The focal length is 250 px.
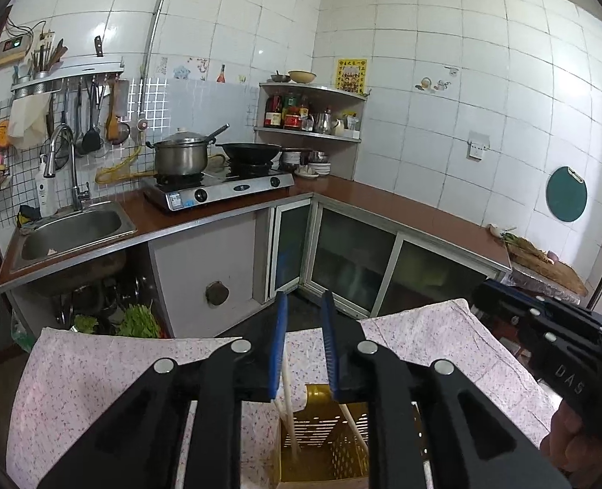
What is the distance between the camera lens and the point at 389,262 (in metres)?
1.203

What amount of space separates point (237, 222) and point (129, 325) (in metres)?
0.679

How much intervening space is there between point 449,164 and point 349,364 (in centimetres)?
166.8

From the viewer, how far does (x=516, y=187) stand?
3.572 feet

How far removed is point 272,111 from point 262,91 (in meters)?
0.172

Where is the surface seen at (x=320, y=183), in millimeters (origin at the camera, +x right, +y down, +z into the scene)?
(126, -393, 1591)

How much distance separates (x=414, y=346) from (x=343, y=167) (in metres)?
1.593

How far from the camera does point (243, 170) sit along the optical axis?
1.216 metres

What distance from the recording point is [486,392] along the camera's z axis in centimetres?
33.0

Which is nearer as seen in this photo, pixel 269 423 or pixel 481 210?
pixel 269 423

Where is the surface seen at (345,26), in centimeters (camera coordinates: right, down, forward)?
(34.8, -171.3, 140.1)

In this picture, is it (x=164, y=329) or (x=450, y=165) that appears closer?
(x=164, y=329)

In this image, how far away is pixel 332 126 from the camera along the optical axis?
1568mm

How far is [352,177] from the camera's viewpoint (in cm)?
181.6

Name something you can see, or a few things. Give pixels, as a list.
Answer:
- pink flowered cloth (100, 386)
- yellow slotted holder (324, 455)
- pale chopstick (287, 402)

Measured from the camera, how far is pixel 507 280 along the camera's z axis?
0.889 meters

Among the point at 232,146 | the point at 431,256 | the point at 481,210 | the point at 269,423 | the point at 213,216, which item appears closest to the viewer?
the point at 269,423

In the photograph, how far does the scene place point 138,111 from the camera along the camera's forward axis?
929 millimetres
